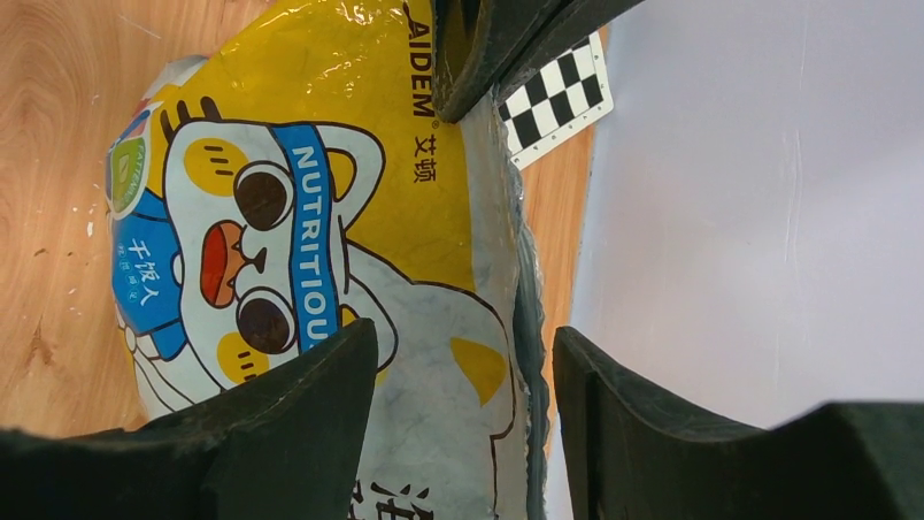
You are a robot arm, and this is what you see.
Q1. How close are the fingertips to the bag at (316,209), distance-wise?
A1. Looks like 68 millimetres.

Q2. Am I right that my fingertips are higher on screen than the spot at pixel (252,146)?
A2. No.

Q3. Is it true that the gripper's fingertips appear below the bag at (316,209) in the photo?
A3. Yes.

